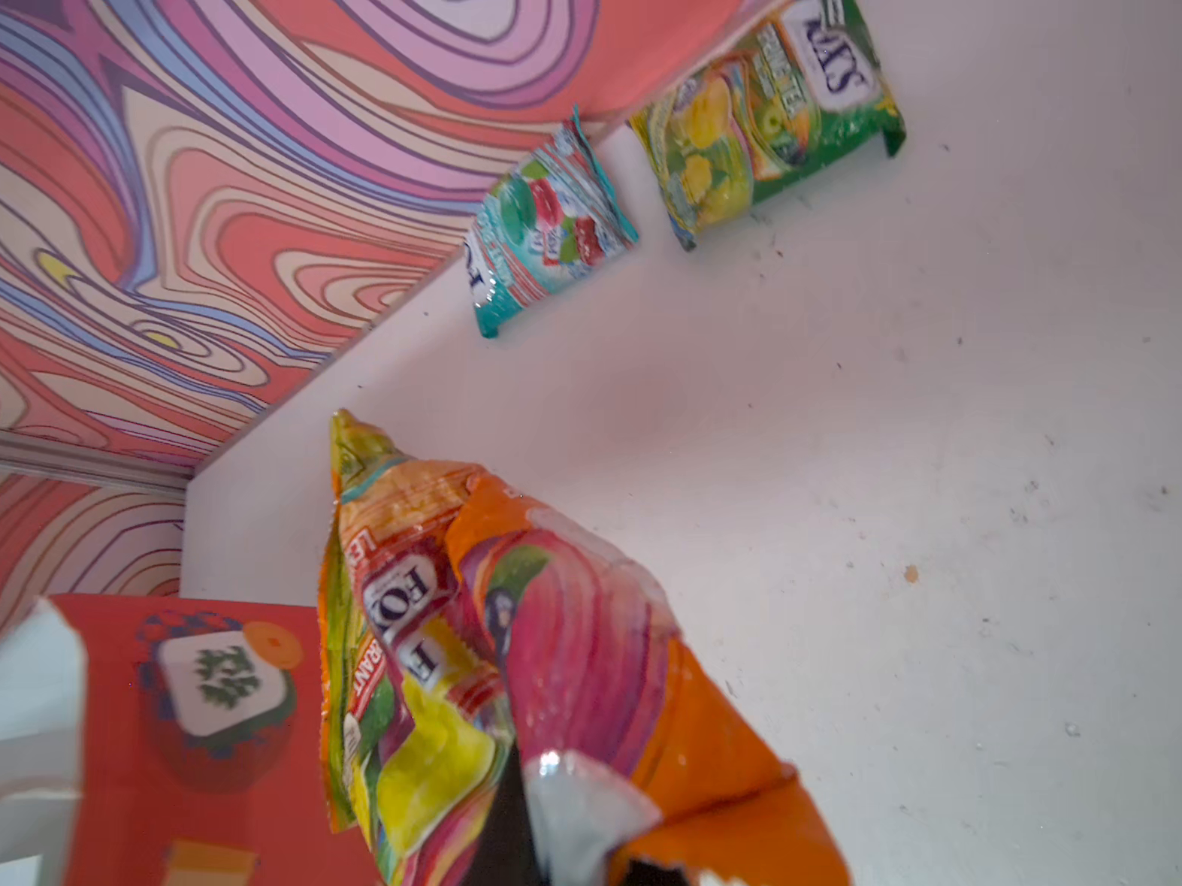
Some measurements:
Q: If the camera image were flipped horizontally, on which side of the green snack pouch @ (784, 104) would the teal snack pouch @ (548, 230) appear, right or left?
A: right
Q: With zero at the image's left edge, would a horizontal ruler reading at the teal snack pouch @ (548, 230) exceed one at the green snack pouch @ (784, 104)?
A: no
